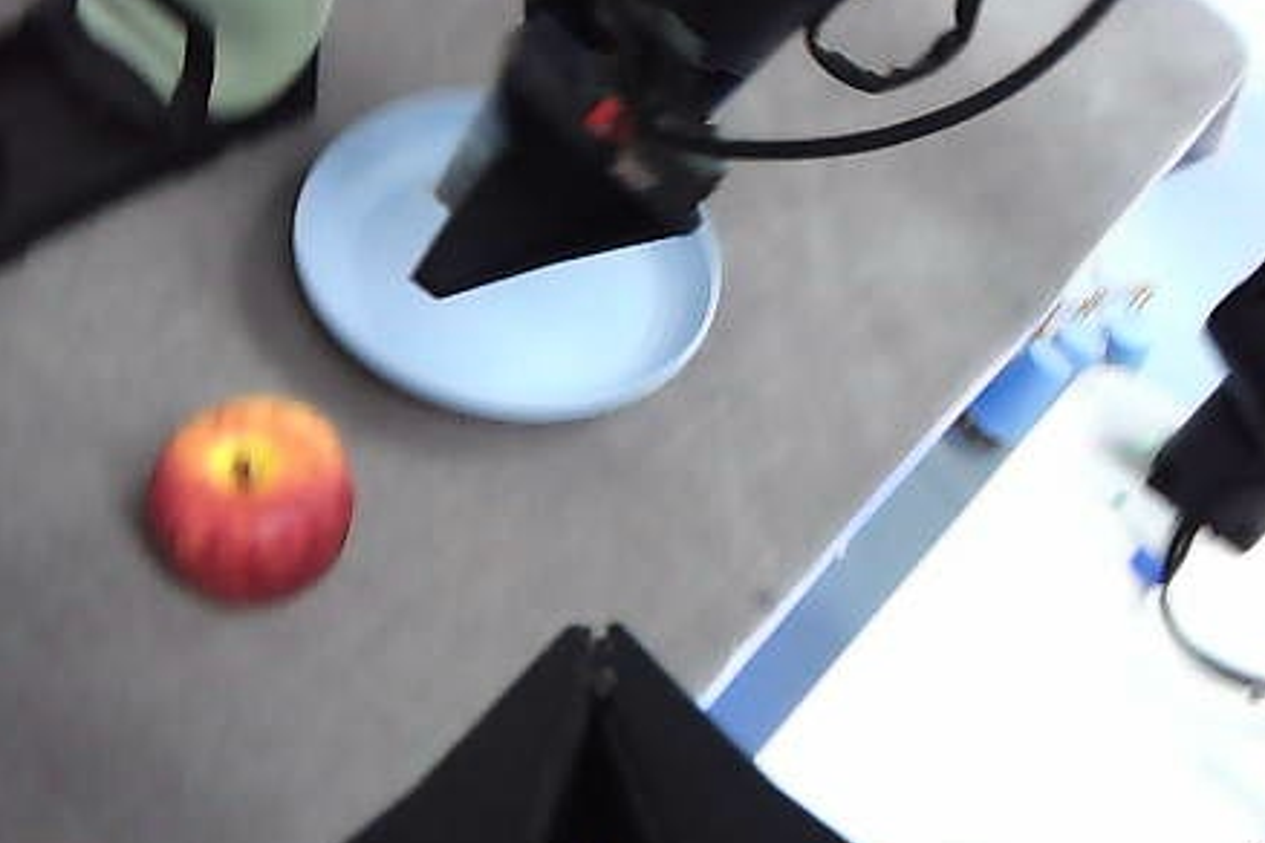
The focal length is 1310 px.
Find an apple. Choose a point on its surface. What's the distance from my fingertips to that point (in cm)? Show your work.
Where the fingertips would meet: pixel (592, 667), depth ~ 13.3 cm
Apple: pixel (249, 498), depth ~ 49.2 cm
Ahead = object depth - fingertip depth = 49.2 - 13.3 = 35.9 cm
Right of the fingertips ~ -12.9 cm
Down from the fingertips ~ 0.9 cm
Distance = sqrt(ahead**2 + right**2 + down**2) = sqrt(35.9**2 + (-12.9)**2 + 0.9**2) = 38.2 cm
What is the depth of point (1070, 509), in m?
0.619
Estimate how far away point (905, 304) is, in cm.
66.6
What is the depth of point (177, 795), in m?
0.459
